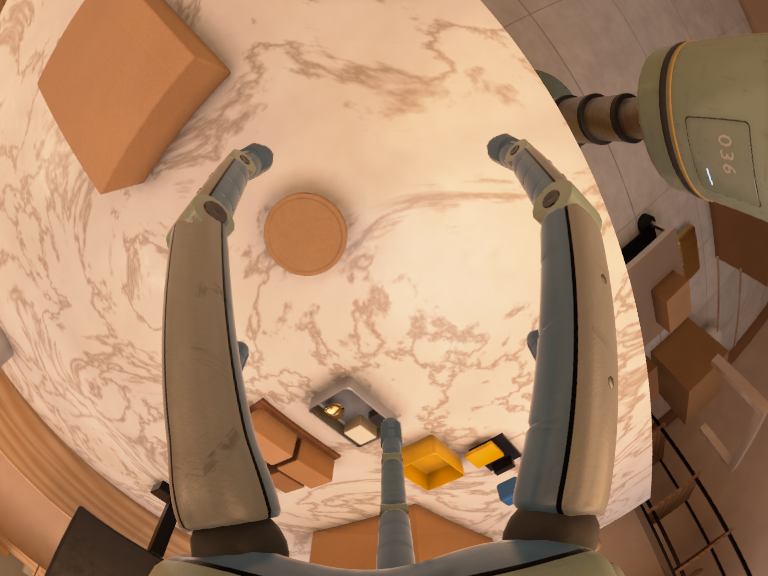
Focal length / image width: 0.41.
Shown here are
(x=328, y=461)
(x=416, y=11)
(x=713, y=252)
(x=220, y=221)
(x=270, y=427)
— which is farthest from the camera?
(x=713, y=252)

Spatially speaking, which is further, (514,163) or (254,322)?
(254,322)

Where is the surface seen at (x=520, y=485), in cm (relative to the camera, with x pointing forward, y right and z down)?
(3.6, 2.0, 2.9)

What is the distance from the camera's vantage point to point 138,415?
0.60 m

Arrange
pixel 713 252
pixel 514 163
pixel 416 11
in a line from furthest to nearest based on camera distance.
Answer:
pixel 713 252 → pixel 416 11 → pixel 514 163

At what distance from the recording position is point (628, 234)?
1377 millimetres

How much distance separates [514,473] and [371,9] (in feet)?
3.26

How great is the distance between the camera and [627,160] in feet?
3.96

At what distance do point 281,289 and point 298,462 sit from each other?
346 millimetres

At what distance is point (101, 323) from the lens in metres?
0.48

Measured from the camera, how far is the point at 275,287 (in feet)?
1.47

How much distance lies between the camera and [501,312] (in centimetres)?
46.9

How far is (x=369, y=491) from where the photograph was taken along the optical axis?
68.9 centimetres

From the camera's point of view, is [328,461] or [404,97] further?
[328,461]

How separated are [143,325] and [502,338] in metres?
0.66

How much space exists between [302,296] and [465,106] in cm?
34.9

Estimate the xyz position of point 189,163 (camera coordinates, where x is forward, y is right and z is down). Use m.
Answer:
(0.365, -0.278, -0.178)

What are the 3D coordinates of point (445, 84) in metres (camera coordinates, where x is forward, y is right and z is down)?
(0.333, 0.077, -0.256)

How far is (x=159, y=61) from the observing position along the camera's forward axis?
0.22 m

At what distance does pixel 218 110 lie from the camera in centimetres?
33.7

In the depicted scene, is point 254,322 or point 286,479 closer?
point 254,322

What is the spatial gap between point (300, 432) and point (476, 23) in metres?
0.75

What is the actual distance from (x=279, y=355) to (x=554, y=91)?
121.8cm
